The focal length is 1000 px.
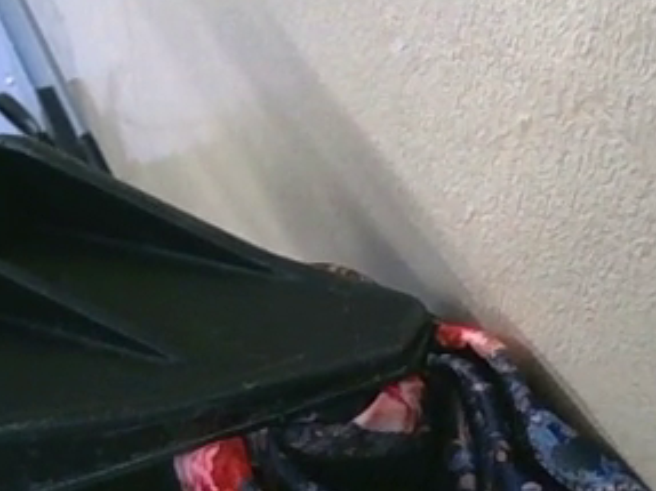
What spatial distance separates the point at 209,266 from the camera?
162 millimetres

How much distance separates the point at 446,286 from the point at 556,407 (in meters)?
0.032

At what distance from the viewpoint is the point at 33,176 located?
0.169 metres

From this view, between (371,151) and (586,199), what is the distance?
0.065 m

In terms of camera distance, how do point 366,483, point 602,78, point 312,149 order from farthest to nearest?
point 312,149 > point 366,483 > point 602,78

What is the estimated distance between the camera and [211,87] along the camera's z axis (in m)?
0.268

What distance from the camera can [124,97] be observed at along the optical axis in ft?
1.311

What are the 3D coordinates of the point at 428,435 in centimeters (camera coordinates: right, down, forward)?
(1.5, 2.8, 14.6)

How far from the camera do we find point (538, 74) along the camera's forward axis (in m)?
0.117

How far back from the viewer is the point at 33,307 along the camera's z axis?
6.07 inches

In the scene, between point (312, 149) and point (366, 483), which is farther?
point (312, 149)

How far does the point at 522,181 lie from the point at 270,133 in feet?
0.360

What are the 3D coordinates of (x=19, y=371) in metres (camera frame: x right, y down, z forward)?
(-0.045, 0.019, 0.150)

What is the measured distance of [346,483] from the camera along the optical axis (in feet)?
0.469

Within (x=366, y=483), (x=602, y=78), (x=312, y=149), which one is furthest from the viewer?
(x=312, y=149)

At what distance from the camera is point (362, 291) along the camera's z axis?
15.5 centimetres

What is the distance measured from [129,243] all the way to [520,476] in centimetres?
7.5

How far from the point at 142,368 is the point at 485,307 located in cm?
5.2

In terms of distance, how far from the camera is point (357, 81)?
0.561 ft

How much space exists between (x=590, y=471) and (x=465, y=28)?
0.060 meters

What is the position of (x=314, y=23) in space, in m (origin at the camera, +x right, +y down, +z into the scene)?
(-0.002, -0.039, 0.182)
